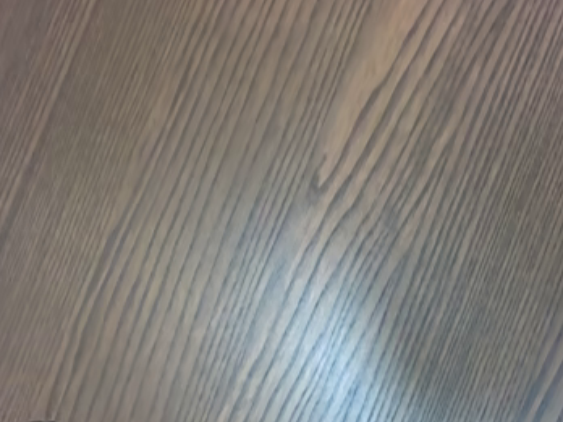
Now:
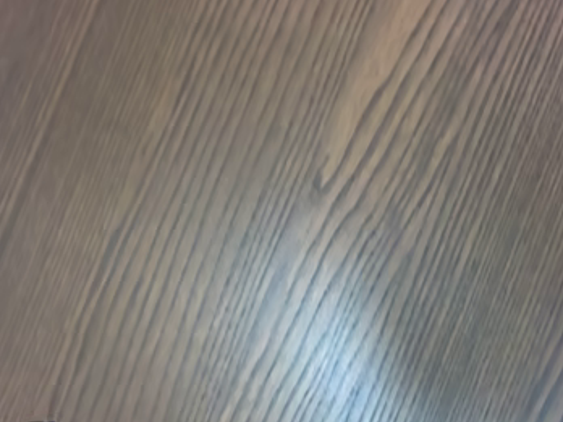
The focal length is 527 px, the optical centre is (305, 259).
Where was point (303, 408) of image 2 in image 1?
[301, 407]
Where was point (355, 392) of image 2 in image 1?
[352, 391]
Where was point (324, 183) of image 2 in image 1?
[321, 182]
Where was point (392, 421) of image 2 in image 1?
[389, 420]
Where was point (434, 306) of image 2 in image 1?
[431, 305]
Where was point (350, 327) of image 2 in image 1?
[347, 326]
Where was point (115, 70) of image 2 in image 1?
[113, 69]
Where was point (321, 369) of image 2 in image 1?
[318, 368]
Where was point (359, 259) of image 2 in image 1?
[357, 258]
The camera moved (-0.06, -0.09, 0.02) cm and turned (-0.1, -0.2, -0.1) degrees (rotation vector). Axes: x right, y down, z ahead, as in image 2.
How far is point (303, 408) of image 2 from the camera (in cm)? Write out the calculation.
Match in image 1: (301, 407)
Lens distortion: small
With the camera's turn undone = (301, 407) rotated by (0.1, 0.2, 0.1) degrees = (303, 406)
Disparity in y = 406 − 408 = -2 px, too small to triangulate
Estimated depth ≈ 32.0 cm
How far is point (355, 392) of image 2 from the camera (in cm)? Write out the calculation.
Match in image 1: (352, 391)
Lens distortion: small
With the camera's turn undone = (352, 391) rotated by (0.1, 0.2, 0.1) degrees = (354, 390)
Disparity in y = 390 − 392 = -2 px, too small to triangulate
Estimated depth ≈ 31.4 cm
